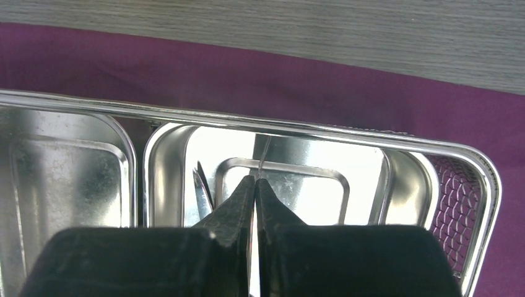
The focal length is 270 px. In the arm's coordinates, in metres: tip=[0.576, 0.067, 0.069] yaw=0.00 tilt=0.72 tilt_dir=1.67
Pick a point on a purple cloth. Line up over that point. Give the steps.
Purple cloth: pixel (172, 73)
Going straight down, the gripper lands at: (259, 167)
Offset right in the picture ≈ -0.063 m
Offset up in the picture ≈ 0.066 m
Picture right, in the arm's axes = (cos(yaw), sin(yaw)) = (cos(0.00), sin(0.00)) = (1.000, 0.000)
Picture up, in the arm's axes = (-sin(yaw), cos(yaw)) = (0.000, 1.000)
Move = offset right · picture right + offset up · picture up = -0.063 · (1.000, 0.000) + 0.066 · (0.000, 1.000) = (-0.063, 0.066) m
New position = tip + move = (0.576, 0.067) + (-0.063, 0.066) = (0.513, 0.133) m
Length of the move = √((-0.063)² + 0.066²) = 0.091 m
Already lined up (within 0.02 m)? 0.091 ≥ 0.02, so no
